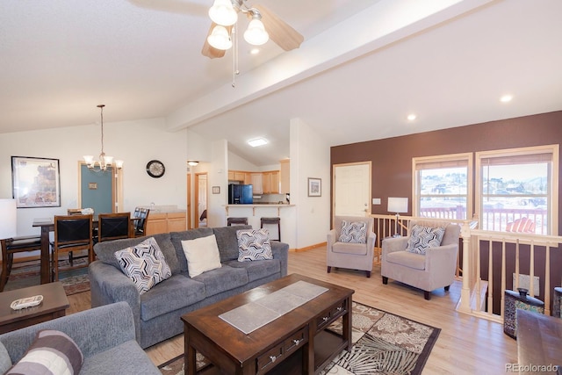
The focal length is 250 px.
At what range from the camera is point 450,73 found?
351 cm

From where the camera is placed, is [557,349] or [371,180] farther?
[371,180]

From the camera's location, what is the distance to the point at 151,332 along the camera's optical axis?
2082 millimetres

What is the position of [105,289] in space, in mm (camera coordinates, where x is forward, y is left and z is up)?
(2006, 1392, -810)

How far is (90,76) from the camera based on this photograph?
2.91 metres

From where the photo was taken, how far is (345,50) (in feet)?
9.39

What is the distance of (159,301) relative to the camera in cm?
208

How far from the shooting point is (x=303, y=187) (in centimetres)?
571

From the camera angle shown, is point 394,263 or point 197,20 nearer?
point 197,20

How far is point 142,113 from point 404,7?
17.1 feet

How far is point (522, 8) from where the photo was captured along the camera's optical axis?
2.50 m

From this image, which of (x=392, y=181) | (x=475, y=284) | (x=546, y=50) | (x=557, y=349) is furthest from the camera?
(x=392, y=181)

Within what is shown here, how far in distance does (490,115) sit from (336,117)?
104 inches

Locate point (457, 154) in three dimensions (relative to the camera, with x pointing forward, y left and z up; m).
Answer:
(4.87, -3.42, 0.64)

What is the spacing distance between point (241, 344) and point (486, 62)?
4183 millimetres

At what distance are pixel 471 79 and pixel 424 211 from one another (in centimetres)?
272

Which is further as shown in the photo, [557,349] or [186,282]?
[186,282]

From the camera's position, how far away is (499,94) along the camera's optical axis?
3.83m

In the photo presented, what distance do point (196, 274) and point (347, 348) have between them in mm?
1569

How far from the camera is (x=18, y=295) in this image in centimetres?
179

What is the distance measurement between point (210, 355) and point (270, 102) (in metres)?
4.53

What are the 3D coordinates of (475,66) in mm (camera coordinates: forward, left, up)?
(3309, -2550, 1589)

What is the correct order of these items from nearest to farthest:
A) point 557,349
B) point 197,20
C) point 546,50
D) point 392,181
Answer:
point 557,349 → point 197,20 → point 546,50 → point 392,181
